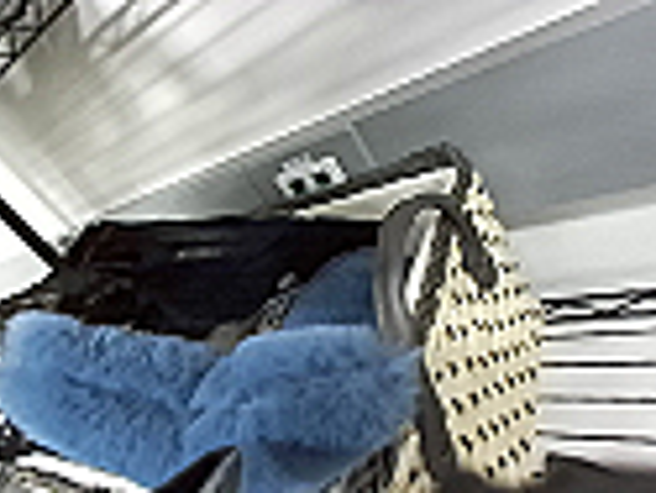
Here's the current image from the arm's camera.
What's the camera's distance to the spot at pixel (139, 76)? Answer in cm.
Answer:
Maybe 48.2 cm.
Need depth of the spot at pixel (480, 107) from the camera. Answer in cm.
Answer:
32.0 cm from the camera.
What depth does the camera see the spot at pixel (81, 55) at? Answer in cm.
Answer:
Depth: 49.5 cm.
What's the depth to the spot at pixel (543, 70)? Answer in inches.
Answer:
Looks like 11.4 in.
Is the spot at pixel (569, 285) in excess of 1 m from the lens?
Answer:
No.
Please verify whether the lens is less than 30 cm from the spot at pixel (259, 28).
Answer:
No.
